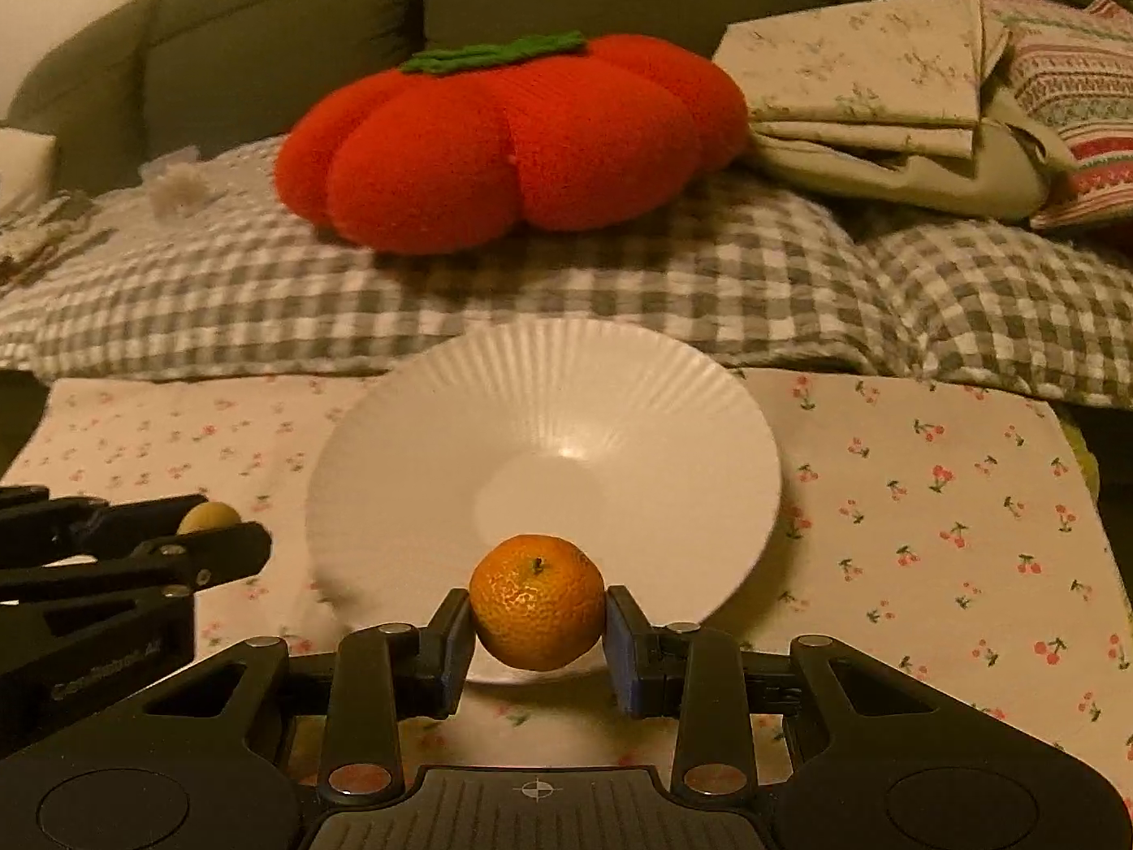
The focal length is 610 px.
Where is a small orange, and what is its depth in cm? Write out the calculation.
Location: (536, 589)
Edge pixels: (536, 535), (536, 670)
Apparent size = 670 - 535 = 135 px
Real size ≈ 3.1 cm
Depth = focal length × real size / apparent size = 610 × 3.1 / 135 = 14.0 cm
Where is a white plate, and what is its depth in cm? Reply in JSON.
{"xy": [612, 439], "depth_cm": 30.5}
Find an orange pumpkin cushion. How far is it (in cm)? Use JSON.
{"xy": [427, 156], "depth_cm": 31.9}
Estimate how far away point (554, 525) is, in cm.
28.4
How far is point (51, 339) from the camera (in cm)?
45.1
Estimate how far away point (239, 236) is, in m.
0.445
